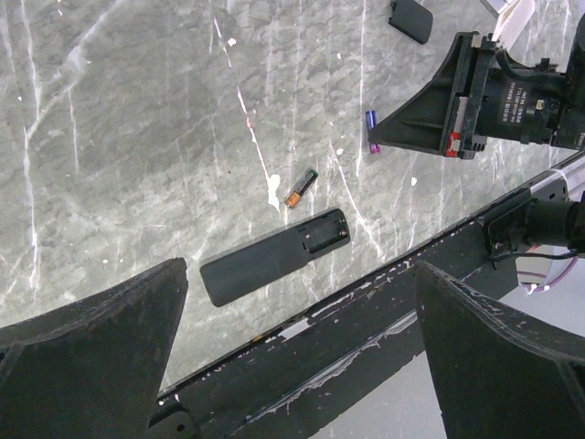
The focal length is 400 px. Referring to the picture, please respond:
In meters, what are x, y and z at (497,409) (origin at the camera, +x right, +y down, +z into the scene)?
(0.043, 0.040, 0.080)

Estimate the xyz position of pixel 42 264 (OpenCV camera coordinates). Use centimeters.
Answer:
(-17.8, 3.2, 29.0)

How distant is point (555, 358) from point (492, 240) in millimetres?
497

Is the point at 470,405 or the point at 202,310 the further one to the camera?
the point at 202,310

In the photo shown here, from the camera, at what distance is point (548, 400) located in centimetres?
6.2

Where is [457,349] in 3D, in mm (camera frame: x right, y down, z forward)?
(44, 35, 102)

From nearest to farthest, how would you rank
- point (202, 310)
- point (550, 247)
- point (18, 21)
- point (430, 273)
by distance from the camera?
1. point (430, 273)
2. point (18, 21)
3. point (202, 310)
4. point (550, 247)

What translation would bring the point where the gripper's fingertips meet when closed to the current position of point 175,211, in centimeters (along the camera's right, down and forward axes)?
(-9.8, -2.5, 18.0)

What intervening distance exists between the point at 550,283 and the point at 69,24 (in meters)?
0.673

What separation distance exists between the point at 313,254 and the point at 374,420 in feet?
0.699

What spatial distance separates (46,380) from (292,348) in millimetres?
329

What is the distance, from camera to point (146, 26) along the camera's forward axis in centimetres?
31.2

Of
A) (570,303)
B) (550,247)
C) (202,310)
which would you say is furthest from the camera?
(570,303)

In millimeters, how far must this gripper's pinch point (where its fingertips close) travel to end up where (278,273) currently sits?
215

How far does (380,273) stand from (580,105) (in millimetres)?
247

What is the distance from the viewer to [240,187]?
35.4cm

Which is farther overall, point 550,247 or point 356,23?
point 550,247

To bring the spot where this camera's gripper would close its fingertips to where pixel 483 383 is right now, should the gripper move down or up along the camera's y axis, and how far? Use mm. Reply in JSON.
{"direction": "down", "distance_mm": 19}

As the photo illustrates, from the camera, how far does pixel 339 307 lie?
1.342ft

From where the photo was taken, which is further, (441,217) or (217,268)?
(441,217)

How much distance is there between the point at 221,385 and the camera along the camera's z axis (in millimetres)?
354

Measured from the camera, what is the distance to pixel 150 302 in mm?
119

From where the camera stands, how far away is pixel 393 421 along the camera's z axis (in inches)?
17.74

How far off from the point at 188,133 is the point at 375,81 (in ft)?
0.680

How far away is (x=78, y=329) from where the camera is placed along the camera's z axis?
0.085m

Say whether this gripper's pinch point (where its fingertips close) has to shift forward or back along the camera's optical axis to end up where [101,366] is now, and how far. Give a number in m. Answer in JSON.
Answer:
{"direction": "back", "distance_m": 0.056}

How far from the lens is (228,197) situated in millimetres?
350
